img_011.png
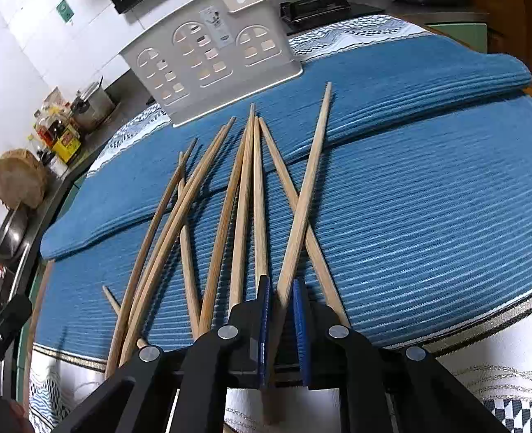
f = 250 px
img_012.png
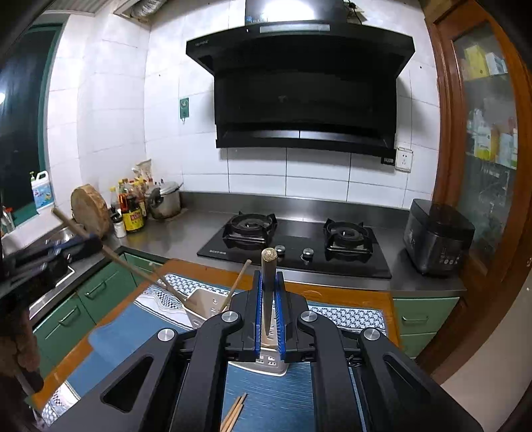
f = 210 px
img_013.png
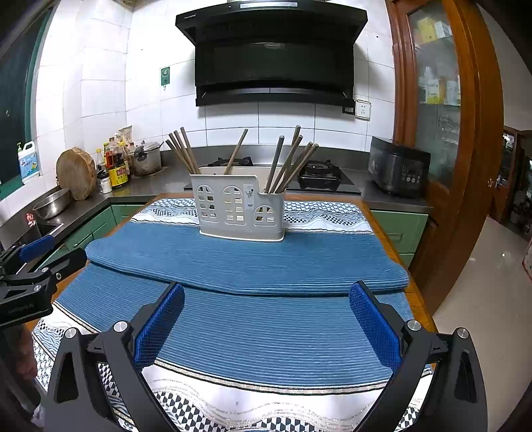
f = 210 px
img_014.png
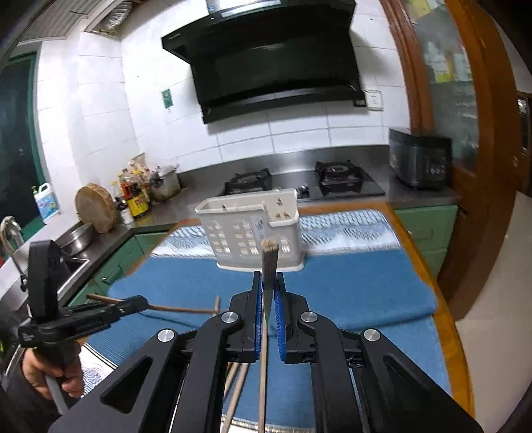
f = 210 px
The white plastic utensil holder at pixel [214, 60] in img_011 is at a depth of 24.8 centimeters.
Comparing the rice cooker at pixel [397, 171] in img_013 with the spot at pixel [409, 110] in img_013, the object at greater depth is the spot at pixel [409, 110] in img_013.
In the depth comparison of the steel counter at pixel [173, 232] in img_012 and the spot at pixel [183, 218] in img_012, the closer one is the steel counter at pixel [173, 232] in img_012.
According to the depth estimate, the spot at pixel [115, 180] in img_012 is 98.5 centimeters from the camera.
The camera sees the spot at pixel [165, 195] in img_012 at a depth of 104.4 centimeters.
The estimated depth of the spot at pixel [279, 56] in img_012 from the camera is 63.3 centimeters.
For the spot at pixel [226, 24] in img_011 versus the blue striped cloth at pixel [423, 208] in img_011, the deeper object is the spot at pixel [226, 24] in img_011.
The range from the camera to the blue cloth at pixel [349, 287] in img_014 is 32.2 centimeters.
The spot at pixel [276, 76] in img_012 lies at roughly 75.6 centimeters from the camera.
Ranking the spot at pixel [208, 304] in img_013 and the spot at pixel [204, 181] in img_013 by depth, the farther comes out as the spot at pixel [204, 181] in img_013.
